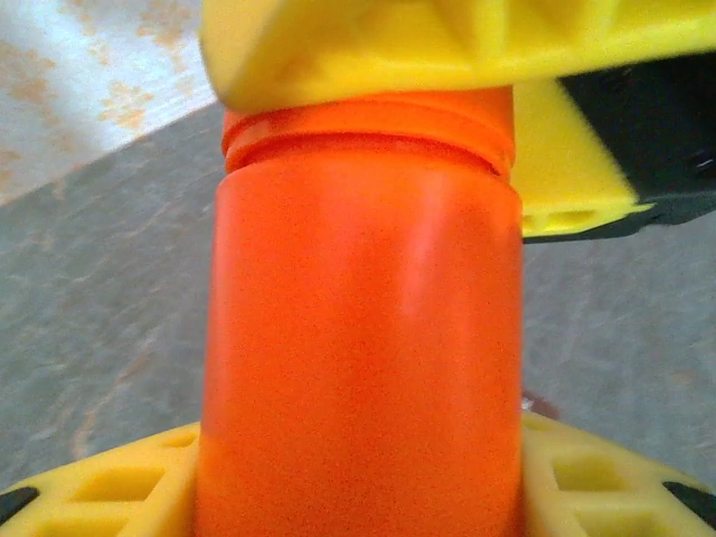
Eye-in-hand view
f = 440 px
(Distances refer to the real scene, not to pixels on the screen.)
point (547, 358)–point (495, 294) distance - 11.0 in
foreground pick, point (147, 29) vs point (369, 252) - point (369, 252)
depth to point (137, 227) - 15.7 in
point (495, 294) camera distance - 2.4 in
